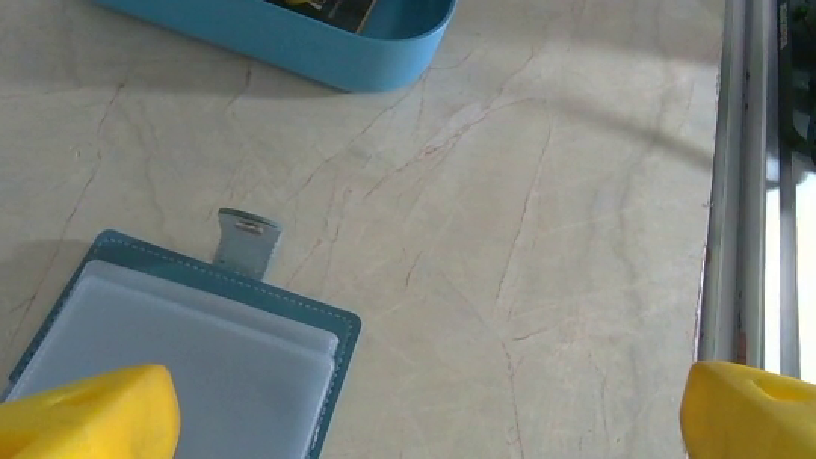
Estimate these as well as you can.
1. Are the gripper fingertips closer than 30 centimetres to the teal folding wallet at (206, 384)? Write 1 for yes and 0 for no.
1
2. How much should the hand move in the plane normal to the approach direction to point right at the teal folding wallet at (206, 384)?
left 7.4 centimetres; down 7.9 centimetres
